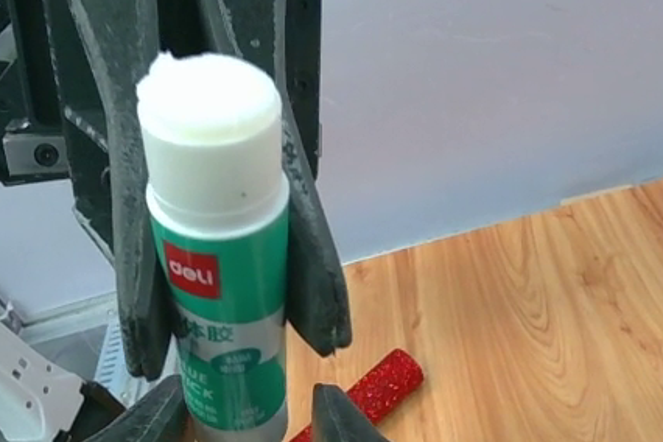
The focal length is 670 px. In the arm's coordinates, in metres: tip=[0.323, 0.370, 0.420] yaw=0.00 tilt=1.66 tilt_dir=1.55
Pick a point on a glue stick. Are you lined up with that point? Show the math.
Glue stick: at (209, 97)
Where the gripper would land if lowered straight down: (251, 391)
Offset right in the image ≈ 0.024 m, ignoring height (the point only appears left of the landing spot because of the viewpoint)
Offset up in the image ≈ -0.013 m, ignoring height (the point only appears above the landing spot because of the viewpoint)
Image right, in the arm's axes = (cos(yaw), sin(yaw)) = (cos(0.00), sin(0.00)) = (1.000, 0.000)
Image up, in the arm's axes = (-sin(yaw), cos(yaw)) = (0.000, 1.000)
Move = offset right * image right + offset up * image up = 0.024 * (1.000, 0.000) + (-0.013) * (0.000, 1.000) = (0.024, -0.013) m
Target = tip + move = (0.323, 0.370) + (0.024, -0.013) = (0.347, 0.357) m
Length of the move = sqrt(0.024^2 + (-0.013)^2) = 0.027 m
Lined up (within 0.02 m)? 0.027 >= 0.02, so no
